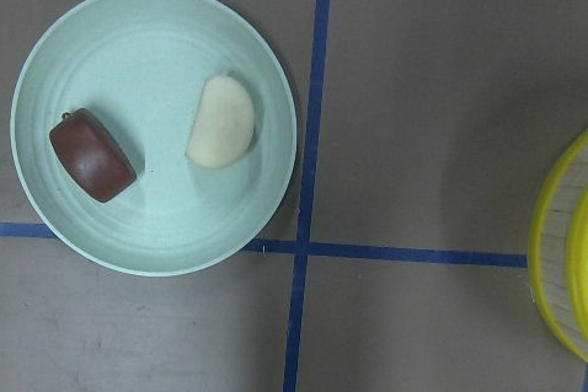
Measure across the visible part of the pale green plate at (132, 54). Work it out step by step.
Actual size ≈ 20.0 cm
Edge pixels: (10, 130), (295, 130)
Size in the image = 295 - 10 = 285 px
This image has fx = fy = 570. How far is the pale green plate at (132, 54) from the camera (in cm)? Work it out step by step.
Distance from the camera = focal length × actual size / size in the image = 570 × 20.0 / 285 = 40.0 cm
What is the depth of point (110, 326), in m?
0.448
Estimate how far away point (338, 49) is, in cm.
41.7
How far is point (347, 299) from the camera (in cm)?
44.7
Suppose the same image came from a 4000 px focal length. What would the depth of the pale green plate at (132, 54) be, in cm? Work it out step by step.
Distance from the camera = focal length × actual size / size in the image = 4000 × 20.0 / 285 = 280.7 cm
